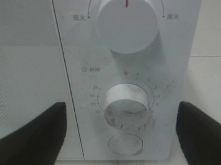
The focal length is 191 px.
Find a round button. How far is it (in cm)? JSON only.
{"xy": [126, 144], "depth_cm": 20.2}
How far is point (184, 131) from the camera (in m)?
0.110
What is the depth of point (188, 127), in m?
0.104
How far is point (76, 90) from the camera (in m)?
0.162
